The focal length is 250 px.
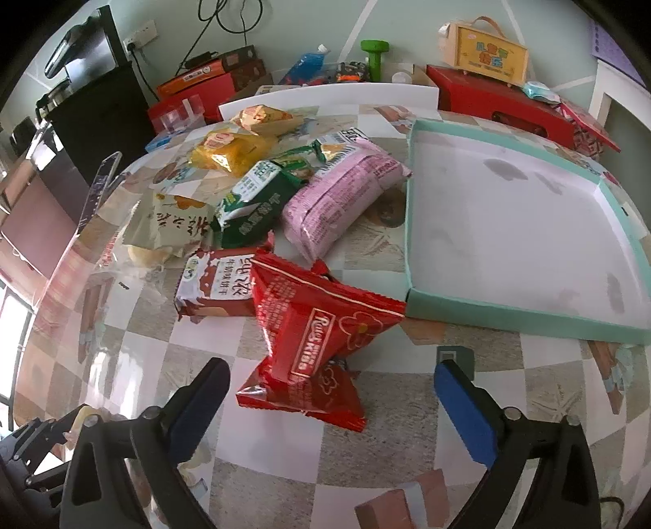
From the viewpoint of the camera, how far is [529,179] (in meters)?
0.201

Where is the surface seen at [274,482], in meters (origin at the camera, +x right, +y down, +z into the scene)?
(-0.030, 0.107, 0.104)

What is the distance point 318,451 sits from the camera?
0.369 ft

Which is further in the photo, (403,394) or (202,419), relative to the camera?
(403,394)

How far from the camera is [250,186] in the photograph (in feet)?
0.558

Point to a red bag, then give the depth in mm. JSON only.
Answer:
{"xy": [322, 326], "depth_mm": 98}

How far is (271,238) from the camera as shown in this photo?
0.517 feet

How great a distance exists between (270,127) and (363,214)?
0.188 meters

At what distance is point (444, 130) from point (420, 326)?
0.778ft

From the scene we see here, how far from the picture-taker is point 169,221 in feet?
0.565

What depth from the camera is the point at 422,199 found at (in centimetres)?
19.4

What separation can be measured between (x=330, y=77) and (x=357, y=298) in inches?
25.20

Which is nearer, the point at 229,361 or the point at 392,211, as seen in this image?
the point at 229,361

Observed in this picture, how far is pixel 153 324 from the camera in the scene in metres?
0.167

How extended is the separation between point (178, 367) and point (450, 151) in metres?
0.334

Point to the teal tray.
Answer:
(411, 211)

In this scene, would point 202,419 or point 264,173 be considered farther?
point 264,173

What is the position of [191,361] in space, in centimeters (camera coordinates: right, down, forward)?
(-9.5, 5.1, 14.9)

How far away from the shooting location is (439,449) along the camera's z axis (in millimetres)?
104
